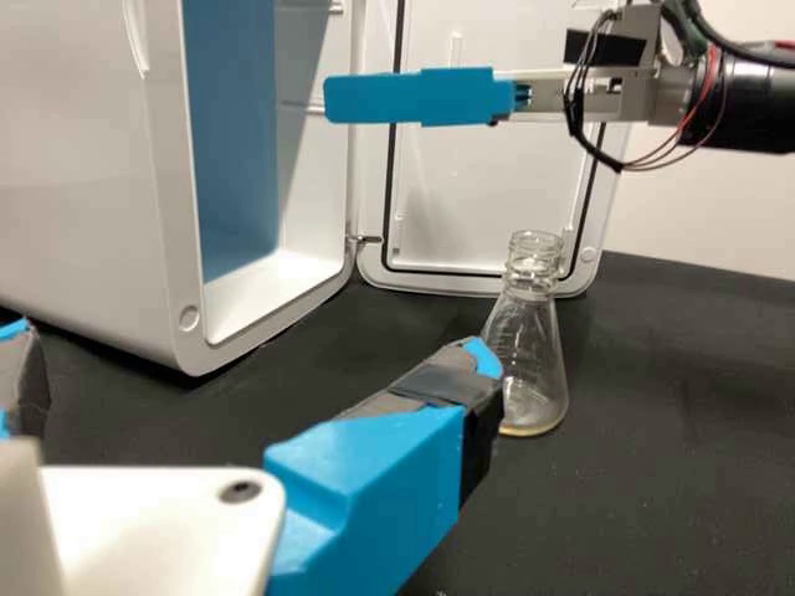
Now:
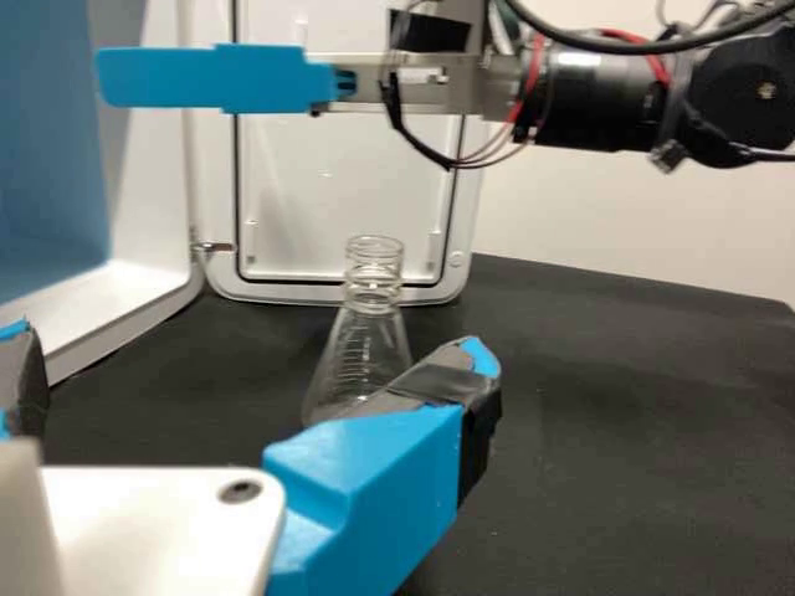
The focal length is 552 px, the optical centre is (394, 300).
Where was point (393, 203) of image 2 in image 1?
[529, 200]
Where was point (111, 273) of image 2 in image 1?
[278, 263]
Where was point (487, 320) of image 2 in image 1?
[618, 315]
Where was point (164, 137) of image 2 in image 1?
[333, 141]
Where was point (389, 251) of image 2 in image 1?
[547, 245]
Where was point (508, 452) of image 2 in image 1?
[651, 438]
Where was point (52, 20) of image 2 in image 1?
[244, 43]
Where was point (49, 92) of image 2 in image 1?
[237, 105]
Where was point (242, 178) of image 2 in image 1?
[394, 178]
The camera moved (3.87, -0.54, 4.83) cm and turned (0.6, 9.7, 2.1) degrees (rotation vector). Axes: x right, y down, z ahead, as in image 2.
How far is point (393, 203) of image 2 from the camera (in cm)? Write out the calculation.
In image 1: (529, 200)
Lens distortion: small
With the camera's turn undone = (529, 200) rotated by (-0.6, -9.7, -2.1) degrees = (429, 205)
Disparity in x = 429 - 393 = 36 px
Pixels from centre = 429 - 394 = 35 px
Depth = (focal length * move right - pixels from centre * move ahead) / disparity = (552 * 3.87 - 35 * 4.83) / 36 = (2136.24 - 169.05) / 36 = 1967.19 / 36 = 54.6 cm
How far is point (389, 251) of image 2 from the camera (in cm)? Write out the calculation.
In image 1: (547, 245)
Lens distortion: small
With the camera's turn undone = (547, 245) rotated by (-0.6, -9.7, -2.1) degrees = (448, 249)
Disparity in x = 448 - 389 = 59 px
Pixels from centre = 448 - 394 = 54 px
Depth = (focal length * move right - pixels from centre * move ahead) / disparity = (552 * 3.87 - 54 * 4.83) / 59 = (2136.24 - 260.82) / 59 = 1875.42 / 59 = 31.8 cm
